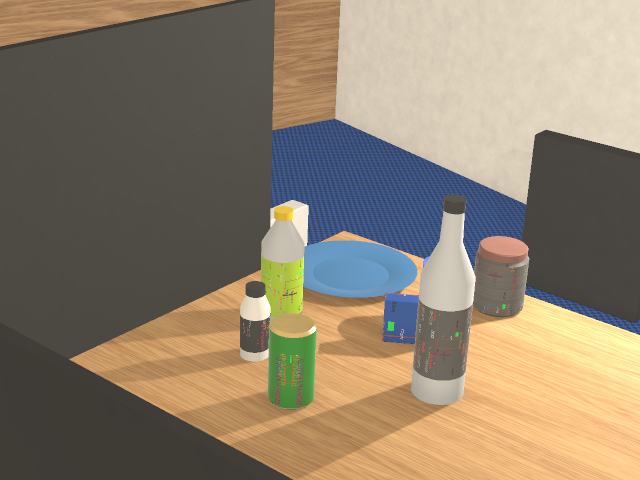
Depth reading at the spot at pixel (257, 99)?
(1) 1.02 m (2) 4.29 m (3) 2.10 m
3
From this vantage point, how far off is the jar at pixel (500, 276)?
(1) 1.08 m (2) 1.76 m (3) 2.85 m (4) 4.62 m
2
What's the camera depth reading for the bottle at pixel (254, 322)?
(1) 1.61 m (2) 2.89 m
1
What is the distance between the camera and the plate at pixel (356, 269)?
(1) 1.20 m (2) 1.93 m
2
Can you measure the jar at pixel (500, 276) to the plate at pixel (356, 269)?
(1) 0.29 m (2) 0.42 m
1
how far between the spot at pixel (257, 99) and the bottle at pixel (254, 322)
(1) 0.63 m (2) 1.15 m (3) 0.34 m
1
